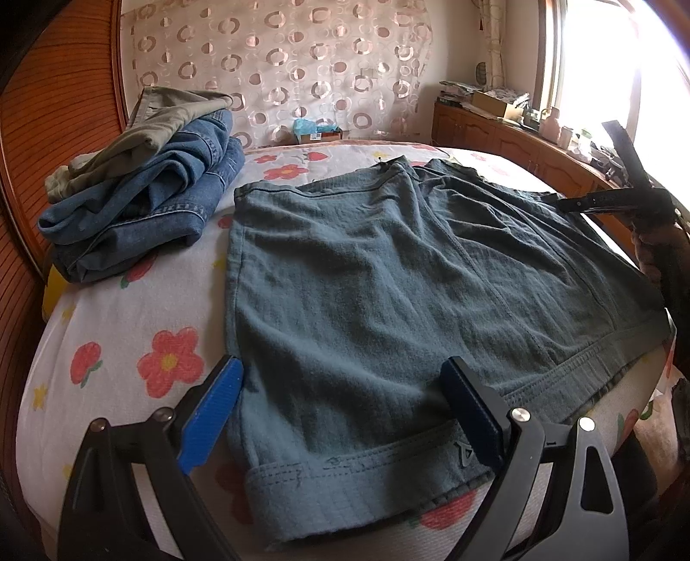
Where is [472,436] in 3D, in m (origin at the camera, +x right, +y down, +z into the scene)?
(0.045, 0.051, 0.073)

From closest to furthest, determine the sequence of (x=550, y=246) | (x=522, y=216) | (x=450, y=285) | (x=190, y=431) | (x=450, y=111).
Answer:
1. (x=190, y=431)
2. (x=450, y=285)
3. (x=550, y=246)
4. (x=522, y=216)
5. (x=450, y=111)

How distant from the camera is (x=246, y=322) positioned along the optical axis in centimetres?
12.7

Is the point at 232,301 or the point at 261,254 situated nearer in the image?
the point at 232,301

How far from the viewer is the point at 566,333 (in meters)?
0.125

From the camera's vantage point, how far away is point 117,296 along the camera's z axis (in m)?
0.148

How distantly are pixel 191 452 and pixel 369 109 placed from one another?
220.1 centimetres

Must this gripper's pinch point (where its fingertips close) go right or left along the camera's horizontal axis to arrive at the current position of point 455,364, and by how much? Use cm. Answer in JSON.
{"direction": "right", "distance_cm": 4.7}

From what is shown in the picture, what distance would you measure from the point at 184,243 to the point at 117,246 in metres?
0.060

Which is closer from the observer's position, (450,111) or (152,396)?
(152,396)

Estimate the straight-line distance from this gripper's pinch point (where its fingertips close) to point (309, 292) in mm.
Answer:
41

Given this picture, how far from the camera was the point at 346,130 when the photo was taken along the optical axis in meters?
1.819

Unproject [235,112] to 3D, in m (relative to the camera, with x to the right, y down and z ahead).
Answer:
(-0.787, -1.272, 1.517)

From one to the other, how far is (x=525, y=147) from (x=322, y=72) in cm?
147.2

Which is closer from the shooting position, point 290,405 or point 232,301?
point 290,405

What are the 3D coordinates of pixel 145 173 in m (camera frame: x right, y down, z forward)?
(-0.144, -0.083, 0.140)

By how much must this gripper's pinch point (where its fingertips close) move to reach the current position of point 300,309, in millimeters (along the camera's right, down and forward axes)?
(-22, -22, 10)

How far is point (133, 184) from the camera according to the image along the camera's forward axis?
5.43 inches

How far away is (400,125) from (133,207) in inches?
86.18

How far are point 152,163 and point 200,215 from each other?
0.061 metres

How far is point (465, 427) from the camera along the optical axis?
0.257 feet

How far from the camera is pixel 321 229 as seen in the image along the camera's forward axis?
185 mm

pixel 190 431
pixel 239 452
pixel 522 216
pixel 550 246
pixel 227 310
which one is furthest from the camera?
pixel 522 216

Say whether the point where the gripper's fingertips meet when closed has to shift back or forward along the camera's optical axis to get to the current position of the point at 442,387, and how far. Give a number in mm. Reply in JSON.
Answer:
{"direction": "back", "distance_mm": 26}

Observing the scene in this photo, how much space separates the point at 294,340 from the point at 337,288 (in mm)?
43

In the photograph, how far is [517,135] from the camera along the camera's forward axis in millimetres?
1131

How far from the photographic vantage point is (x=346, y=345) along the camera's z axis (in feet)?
0.413
